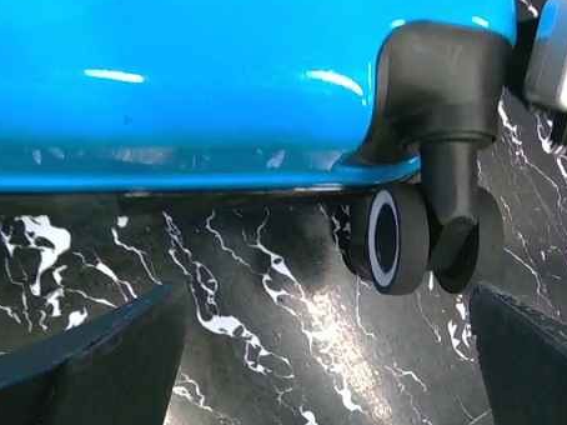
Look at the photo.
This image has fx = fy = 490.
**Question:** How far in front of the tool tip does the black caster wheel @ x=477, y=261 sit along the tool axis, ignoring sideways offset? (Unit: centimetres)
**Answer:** 4.9

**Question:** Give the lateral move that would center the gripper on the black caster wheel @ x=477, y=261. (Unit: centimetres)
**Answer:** right 6.6

